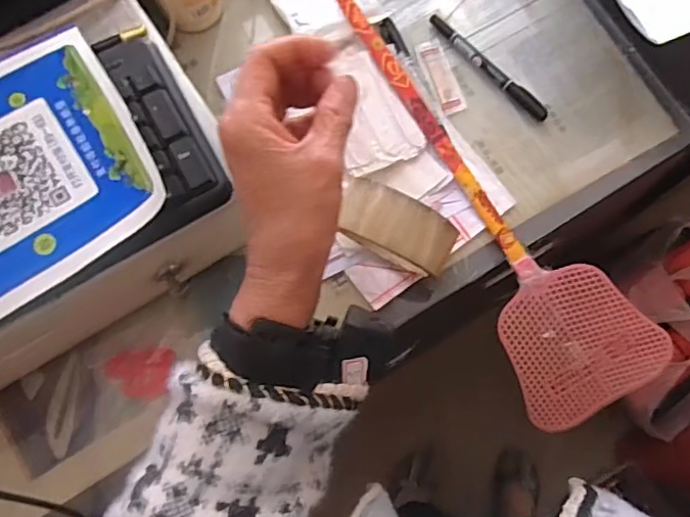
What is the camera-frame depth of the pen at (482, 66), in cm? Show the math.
Opposite edges: (429, 19), (546, 118)
Actual size across the line of sight ~ 13.8 cm
Apparent size = sqrt((546 - 429)**2 + (118 - 19)**2) = 153 px
Focal length ~ 590 px
Distance = focal length * actual size / apparent size = 590 * 13.8 / 153 = 53.2 cm
